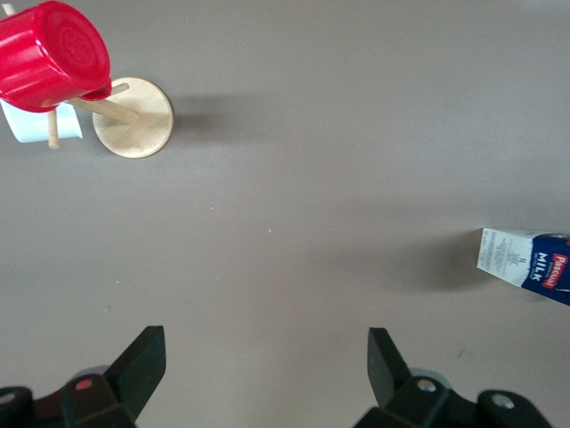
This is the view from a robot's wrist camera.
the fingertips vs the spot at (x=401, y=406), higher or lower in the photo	higher
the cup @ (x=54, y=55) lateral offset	left: 0.165 metres
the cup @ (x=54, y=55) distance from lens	0.257 metres
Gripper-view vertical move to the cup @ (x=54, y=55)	up
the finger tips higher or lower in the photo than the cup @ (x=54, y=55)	lower
